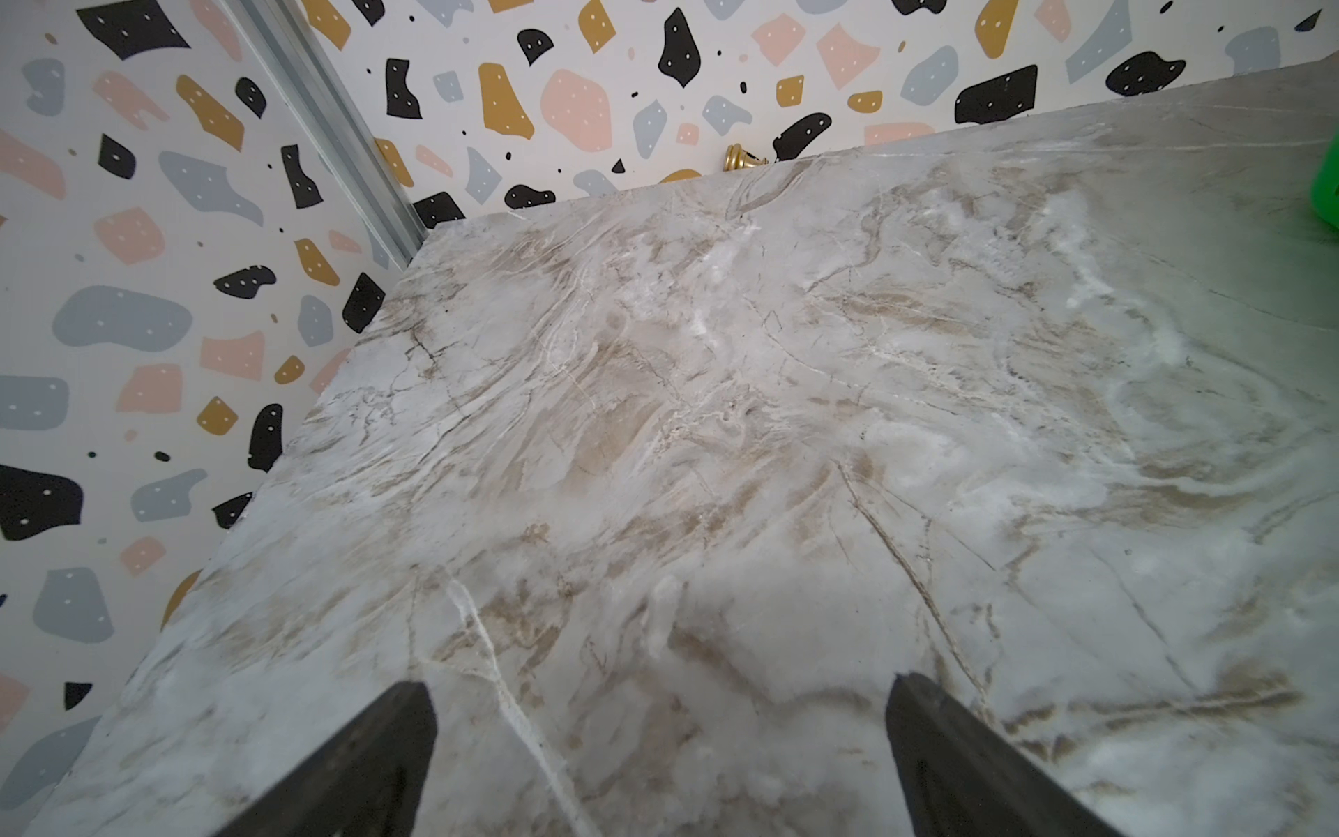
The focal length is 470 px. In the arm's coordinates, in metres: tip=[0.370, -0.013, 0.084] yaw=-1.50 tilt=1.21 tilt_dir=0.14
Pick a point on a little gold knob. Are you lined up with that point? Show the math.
Little gold knob: at (740, 157)
Where the gripper would land, going straight down: (703, 761)
Error right in the picture ≈ 0.058 m
Error up in the picture ≈ 0.404 m
Picture right, in the arm's axes = (cos(yaw), sin(yaw)) = (cos(-1.50), sin(-1.50)) = (0.071, -0.997)
Picture up, in the arm's axes = (-sin(yaw), cos(yaw)) = (0.997, 0.071)
Move = error right × picture right + error up × picture up = 0.058 × (0.071, -0.997) + 0.404 × (0.997, 0.071) = (0.407, -0.029) m
Goal = tip + move = (0.370, -0.013) + (0.407, -0.029) = (0.777, -0.042) m
Length of the move = √(0.407² + (-0.029)²) = 0.408 m
Lined up (within 0.02 m)? 0.408 ≥ 0.02, so no
